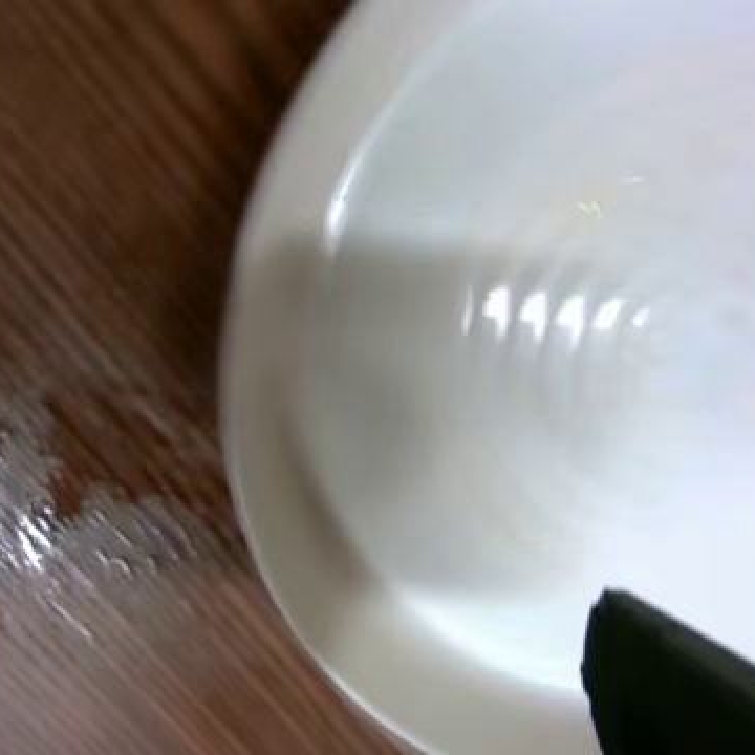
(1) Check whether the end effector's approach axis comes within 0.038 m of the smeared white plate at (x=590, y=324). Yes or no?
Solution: No
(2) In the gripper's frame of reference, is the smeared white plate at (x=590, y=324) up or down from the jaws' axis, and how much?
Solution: Up: 0.023 m
